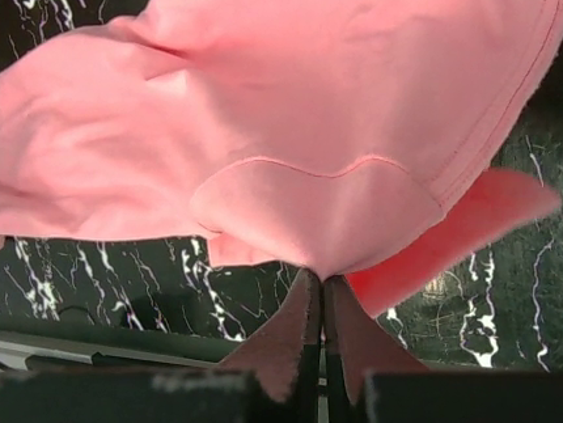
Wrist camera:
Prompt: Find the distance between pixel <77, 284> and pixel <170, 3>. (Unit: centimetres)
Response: Straight line: 35.7 cm.

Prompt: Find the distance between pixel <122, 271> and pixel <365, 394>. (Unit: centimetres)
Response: Straight line: 48.8 cm.

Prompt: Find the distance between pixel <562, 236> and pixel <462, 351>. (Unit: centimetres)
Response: Straight line: 10.4 cm.

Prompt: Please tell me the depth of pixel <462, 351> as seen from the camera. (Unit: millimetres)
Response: Close to 326 mm.

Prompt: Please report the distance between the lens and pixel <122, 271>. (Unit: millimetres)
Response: 496 mm or so.

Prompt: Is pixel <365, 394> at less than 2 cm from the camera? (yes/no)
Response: No

